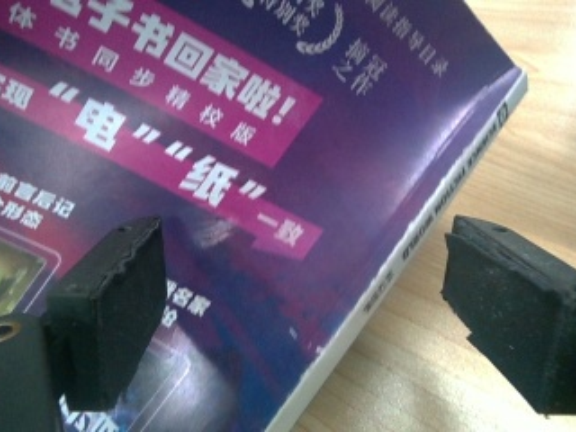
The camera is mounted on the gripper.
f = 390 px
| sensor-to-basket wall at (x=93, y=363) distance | Not in frame |
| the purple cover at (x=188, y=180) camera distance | 4 inches |
